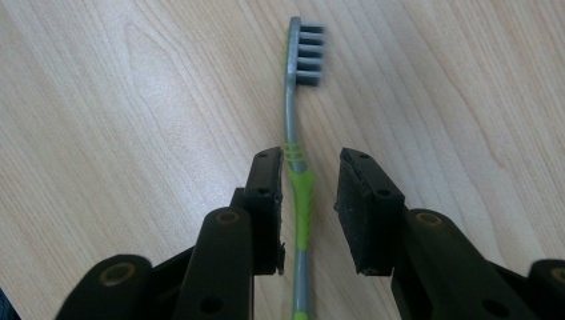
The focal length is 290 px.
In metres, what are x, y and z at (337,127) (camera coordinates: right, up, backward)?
(0.027, 0.016, -0.142)

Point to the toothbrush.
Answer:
[299, 174]

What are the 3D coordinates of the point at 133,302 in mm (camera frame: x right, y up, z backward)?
(-26, -25, -50)

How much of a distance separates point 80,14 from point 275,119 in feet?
0.34

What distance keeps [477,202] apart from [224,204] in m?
0.13

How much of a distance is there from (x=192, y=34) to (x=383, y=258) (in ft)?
0.41

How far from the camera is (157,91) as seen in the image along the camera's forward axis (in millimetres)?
140

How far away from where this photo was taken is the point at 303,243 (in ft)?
0.47

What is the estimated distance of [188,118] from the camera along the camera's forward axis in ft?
0.46

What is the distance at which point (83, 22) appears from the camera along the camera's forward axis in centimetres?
13.6

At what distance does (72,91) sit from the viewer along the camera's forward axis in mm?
140

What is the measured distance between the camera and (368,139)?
142 mm

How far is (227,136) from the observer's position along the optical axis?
0.14 metres

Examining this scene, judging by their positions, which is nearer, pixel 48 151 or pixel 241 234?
pixel 241 234

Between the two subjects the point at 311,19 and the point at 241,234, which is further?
the point at 311,19

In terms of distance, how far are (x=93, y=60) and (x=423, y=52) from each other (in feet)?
0.52

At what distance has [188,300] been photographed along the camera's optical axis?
49mm
